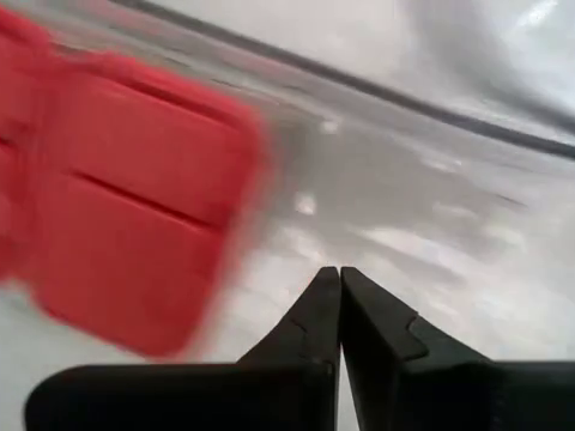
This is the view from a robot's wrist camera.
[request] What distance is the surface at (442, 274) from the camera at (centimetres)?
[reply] Depth: 17.3 centimetres.
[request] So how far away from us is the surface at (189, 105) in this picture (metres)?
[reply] 0.112 metres, roughly.
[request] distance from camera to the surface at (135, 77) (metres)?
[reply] The depth is 0.112 metres.
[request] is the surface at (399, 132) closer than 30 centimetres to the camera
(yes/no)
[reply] Yes
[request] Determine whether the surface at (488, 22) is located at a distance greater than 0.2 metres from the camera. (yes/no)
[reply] No
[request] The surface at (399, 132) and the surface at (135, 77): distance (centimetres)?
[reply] Around 10.3 centimetres.
